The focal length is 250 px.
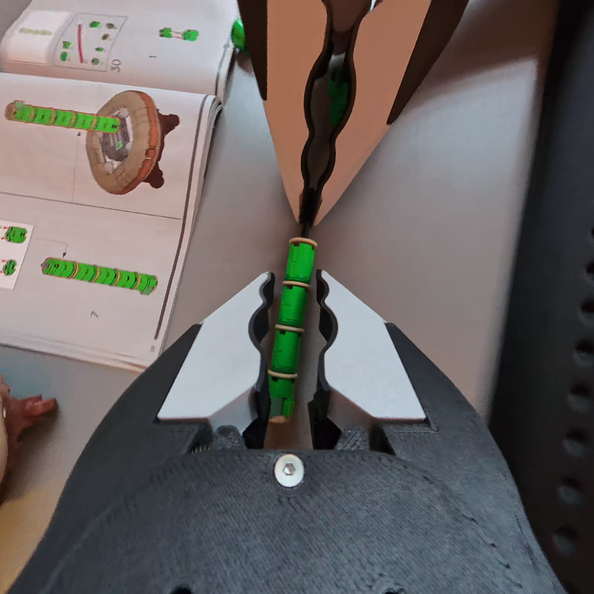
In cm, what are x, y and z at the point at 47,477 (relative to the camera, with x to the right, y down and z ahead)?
(-15.2, 11.0, 15.2)

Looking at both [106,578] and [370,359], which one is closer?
[106,578]

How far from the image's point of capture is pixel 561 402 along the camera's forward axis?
12.4 centimetres

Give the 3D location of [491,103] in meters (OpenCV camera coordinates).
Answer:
(0.133, -0.132, 0.170)

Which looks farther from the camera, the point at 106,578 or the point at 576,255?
the point at 576,255

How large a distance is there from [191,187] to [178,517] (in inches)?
6.92

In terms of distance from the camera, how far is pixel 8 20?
0.664 ft

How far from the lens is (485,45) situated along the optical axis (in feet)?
0.576

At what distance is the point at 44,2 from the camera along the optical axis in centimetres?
20.3

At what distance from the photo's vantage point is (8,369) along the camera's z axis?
163mm

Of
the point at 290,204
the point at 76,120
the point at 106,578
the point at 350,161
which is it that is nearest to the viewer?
the point at 106,578

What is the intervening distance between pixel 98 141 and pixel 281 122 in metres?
0.140

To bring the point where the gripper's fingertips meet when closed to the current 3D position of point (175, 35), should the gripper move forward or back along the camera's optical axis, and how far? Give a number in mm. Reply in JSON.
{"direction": "forward", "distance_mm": 37}

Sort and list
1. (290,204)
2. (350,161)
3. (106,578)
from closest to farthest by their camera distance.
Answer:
(106,578), (350,161), (290,204)

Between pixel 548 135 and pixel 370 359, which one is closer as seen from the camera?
pixel 370 359

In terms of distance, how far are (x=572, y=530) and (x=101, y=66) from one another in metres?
0.398

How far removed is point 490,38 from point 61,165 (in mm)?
316

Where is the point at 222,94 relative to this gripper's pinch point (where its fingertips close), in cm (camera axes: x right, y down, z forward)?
(-5.3, -13.3, 2.8)

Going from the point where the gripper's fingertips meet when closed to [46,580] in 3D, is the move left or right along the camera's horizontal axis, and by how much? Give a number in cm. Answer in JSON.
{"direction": "left", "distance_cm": 4.0}

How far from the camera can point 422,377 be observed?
74mm

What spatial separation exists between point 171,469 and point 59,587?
0.061 feet

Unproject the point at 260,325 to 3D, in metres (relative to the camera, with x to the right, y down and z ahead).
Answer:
(-0.015, 0.012, 0.104)

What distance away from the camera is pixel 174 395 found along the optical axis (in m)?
0.069

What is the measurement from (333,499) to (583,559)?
16.3cm

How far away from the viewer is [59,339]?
0.537 ft

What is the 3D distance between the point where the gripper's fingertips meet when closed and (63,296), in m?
0.157

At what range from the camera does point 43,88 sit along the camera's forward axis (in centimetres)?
17.9
